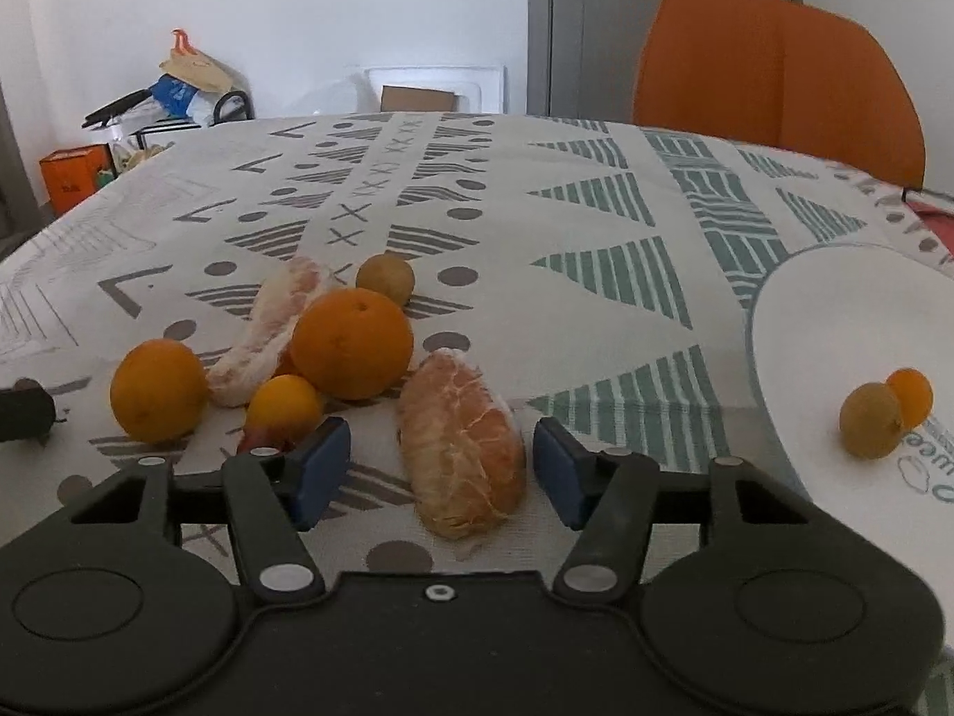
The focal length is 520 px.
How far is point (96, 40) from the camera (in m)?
1.66
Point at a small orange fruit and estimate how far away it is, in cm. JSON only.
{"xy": [353, 339], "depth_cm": 17.5}
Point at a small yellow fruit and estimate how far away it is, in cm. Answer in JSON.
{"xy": [384, 274], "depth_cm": 22.2}
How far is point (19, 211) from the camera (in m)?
2.06
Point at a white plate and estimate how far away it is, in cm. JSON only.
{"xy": [846, 314], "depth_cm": 17.9}
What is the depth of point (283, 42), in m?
1.60
